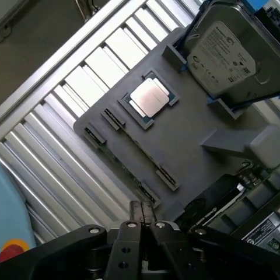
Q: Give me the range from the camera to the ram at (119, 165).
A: 31.5 cm
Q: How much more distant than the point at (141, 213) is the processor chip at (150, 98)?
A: 17.7 cm
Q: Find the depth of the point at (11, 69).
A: 112.1 cm
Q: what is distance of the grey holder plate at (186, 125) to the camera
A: 32.7 cm
